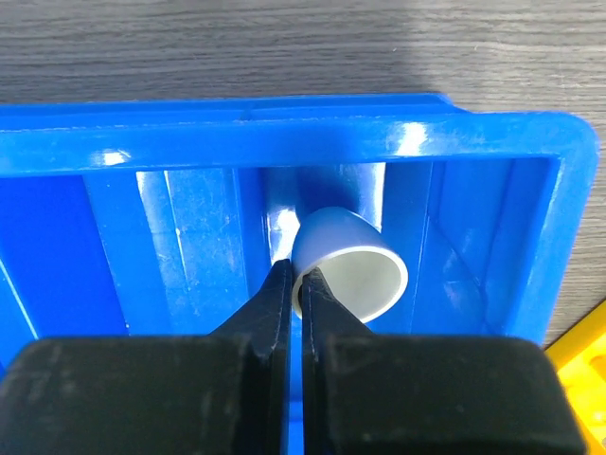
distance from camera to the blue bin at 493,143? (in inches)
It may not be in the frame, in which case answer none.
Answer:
The depth is 3.3 in.
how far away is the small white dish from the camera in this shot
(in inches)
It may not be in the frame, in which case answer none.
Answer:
Approximately 6.2 in.
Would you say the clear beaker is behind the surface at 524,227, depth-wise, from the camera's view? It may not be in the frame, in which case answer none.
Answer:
none
